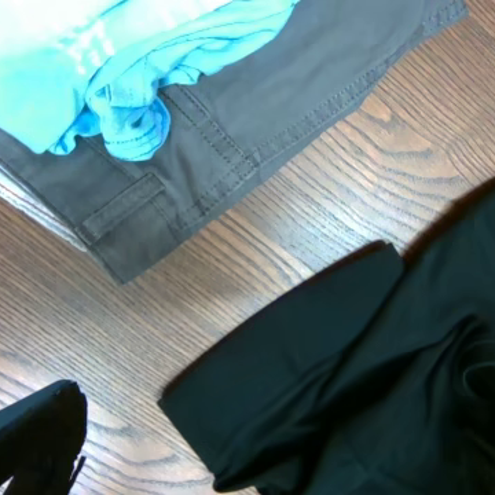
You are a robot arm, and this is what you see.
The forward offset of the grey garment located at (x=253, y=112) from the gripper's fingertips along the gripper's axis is seventeen centimetres.
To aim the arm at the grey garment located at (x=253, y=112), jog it two centimetres left and three centimetres up.
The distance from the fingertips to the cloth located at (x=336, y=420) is twenty-three centimetres.
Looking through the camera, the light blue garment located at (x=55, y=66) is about twenty centimetres away.
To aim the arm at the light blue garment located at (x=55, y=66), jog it eleven centimetres left and six centimetres up.
